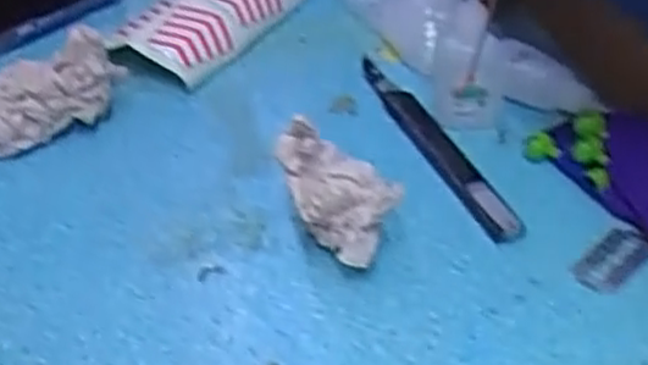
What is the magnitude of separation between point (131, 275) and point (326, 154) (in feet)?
0.331

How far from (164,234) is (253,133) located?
0.267ft

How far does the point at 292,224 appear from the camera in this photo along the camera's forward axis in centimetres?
40.4

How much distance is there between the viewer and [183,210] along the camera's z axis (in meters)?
0.421

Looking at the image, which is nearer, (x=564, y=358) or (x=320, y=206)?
(x=564, y=358)

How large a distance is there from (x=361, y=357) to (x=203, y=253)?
9.3cm

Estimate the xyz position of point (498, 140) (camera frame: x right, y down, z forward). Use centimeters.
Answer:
(8.8, -2.1, 44.7)

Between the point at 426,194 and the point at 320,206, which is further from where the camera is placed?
the point at 426,194

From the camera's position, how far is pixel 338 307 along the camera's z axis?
1.213 feet

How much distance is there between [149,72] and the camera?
50.1cm

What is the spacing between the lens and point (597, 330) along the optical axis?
1.153 feet

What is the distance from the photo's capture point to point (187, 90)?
0.496 meters

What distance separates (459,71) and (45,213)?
21.3 cm

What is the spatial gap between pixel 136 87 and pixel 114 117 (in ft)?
0.081

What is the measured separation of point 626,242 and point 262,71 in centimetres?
22.9

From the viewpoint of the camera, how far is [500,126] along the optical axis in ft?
1.475

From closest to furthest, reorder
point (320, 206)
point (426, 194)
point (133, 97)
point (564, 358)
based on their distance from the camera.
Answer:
point (564, 358), point (320, 206), point (426, 194), point (133, 97)

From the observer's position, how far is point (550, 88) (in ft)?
1.499

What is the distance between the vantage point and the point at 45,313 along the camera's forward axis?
37.4cm

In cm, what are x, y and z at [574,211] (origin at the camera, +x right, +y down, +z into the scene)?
(11.4, 1.3, 40.4)

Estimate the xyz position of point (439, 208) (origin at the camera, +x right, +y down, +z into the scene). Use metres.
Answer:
(0.054, 0.012, 0.411)

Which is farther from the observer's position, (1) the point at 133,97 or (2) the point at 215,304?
(1) the point at 133,97

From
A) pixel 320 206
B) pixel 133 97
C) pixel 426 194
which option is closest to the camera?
pixel 320 206
